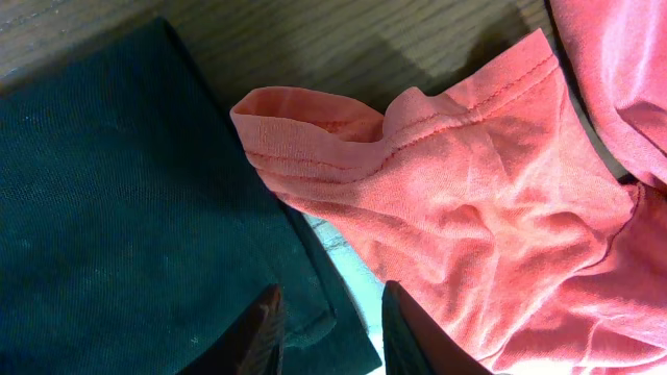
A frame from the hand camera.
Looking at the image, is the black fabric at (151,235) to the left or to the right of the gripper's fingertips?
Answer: left
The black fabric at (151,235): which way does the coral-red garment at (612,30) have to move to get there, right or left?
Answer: left
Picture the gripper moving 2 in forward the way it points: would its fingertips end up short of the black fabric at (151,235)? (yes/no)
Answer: No
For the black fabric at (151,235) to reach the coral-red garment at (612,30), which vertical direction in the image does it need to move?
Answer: up
